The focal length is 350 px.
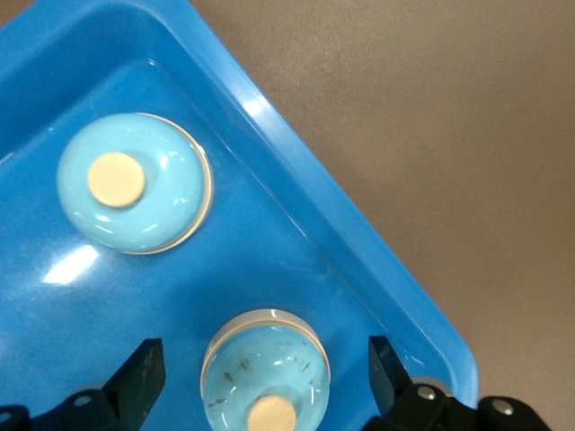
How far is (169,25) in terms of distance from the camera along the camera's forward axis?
0.437 ft

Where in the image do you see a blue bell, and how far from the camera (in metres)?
[267,373], 0.133 metres

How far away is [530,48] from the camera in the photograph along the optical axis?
0.191 metres

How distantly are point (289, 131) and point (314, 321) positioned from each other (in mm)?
99

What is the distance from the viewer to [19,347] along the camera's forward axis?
0.163 meters

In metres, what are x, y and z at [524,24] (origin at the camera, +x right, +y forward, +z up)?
(0.129, 0.189, 0.106)

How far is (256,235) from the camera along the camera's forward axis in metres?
0.175

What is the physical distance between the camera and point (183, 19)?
0.134m

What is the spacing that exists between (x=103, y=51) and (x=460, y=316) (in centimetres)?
22.1

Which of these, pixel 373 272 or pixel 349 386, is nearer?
pixel 373 272

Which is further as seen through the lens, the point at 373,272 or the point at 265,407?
the point at 373,272

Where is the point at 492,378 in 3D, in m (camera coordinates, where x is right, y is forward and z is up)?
(0.118, 0.201, -0.094)

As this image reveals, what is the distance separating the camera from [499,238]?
195 mm

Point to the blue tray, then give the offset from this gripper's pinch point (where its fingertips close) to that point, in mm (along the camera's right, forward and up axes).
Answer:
(305, 179), offset (18, -19, 75)

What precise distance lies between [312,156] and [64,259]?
0.414ft

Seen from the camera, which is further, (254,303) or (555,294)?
(555,294)

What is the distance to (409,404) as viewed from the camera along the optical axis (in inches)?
3.90

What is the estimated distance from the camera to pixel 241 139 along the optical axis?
15.6cm

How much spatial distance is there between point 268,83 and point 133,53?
63 mm
